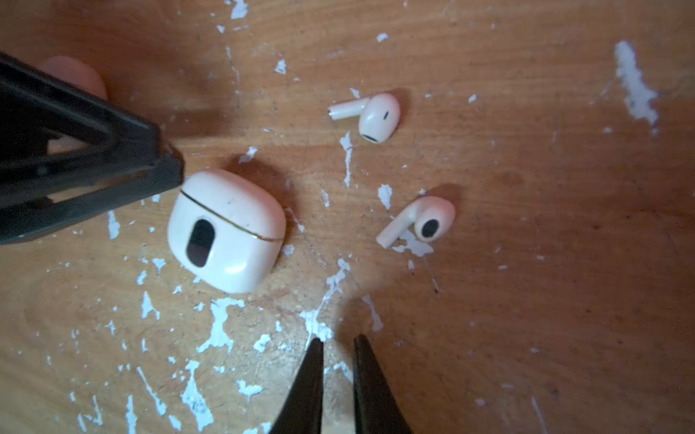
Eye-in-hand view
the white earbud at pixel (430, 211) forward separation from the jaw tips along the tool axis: 1.4 centimetres
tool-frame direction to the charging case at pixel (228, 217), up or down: up
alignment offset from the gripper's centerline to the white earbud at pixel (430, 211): 3.1 centimetres to the right; 5.0 centimetres up
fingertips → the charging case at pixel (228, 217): 6.7 centimetres
